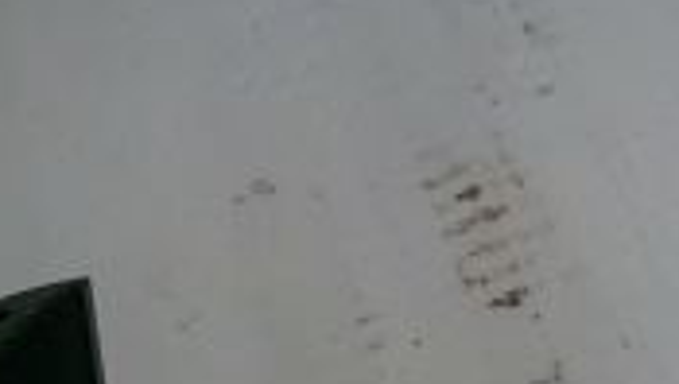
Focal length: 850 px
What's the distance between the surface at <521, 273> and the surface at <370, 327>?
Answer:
approximately 6.3 cm
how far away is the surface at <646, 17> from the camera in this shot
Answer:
approximately 37.1 cm
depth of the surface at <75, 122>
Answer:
approximately 33.2 cm
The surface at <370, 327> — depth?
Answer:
approximately 30.6 cm
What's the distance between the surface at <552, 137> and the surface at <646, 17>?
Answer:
approximately 7.9 cm
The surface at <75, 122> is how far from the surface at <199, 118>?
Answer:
approximately 4.6 cm
